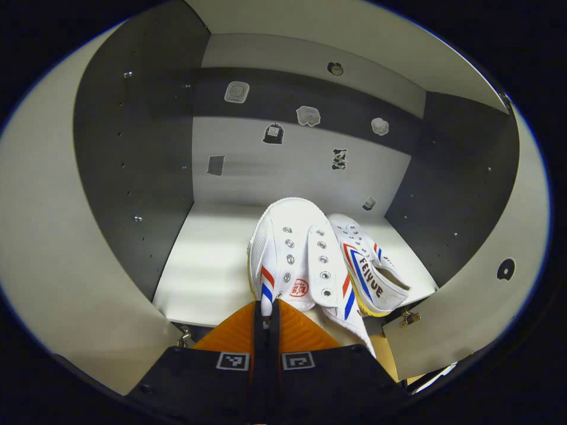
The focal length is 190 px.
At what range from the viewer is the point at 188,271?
0.190 m

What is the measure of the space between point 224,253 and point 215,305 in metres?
0.084

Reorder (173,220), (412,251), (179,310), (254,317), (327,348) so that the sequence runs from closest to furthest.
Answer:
1. (327,348)
2. (254,317)
3. (179,310)
4. (173,220)
5. (412,251)

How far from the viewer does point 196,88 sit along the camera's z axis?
19.1cm

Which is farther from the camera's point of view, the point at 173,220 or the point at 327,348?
the point at 173,220

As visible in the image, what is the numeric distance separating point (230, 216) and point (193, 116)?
0.191 meters

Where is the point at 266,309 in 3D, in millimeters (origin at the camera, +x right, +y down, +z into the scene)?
(-9, 70, 105)

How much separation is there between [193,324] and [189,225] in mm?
171

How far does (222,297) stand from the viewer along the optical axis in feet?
0.570

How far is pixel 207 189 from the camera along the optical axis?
11.69 inches

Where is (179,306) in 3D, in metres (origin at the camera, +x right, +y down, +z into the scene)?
(-0.104, 0.110, 0.150)

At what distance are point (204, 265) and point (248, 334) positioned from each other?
0.152 metres

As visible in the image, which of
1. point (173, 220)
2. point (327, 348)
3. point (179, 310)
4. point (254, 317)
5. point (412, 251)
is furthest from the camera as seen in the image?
point (412, 251)

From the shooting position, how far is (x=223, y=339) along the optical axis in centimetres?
6.8

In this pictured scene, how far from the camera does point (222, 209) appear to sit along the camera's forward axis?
1.023ft

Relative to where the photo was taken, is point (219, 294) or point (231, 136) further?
point (231, 136)

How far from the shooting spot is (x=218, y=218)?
0.292 metres

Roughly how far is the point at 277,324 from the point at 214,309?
10.7 cm

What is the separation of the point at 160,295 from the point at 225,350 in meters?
0.147

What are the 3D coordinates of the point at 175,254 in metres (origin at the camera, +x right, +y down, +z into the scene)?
(-0.137, 0.062, 0.207)

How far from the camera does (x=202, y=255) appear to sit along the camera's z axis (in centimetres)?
21.8

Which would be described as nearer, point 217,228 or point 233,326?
point 233,326

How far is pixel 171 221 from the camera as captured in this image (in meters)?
0.211
